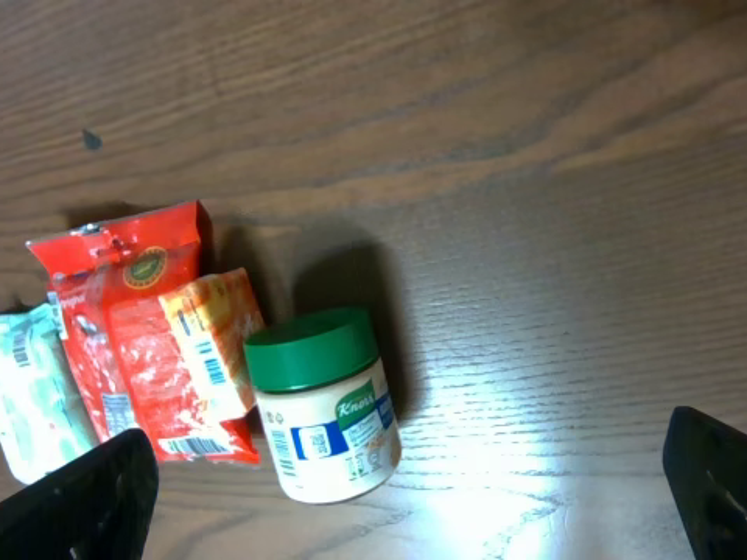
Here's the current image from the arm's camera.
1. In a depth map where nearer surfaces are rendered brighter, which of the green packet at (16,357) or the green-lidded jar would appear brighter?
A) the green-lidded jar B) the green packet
A) the green-lidded jar
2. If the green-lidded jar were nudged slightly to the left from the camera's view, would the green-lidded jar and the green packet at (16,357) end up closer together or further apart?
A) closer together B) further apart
A) closer together
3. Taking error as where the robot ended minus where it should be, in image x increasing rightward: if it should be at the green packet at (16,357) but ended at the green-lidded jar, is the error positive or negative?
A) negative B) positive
B) positive
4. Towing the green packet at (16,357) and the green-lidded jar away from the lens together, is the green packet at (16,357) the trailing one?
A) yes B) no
B) no
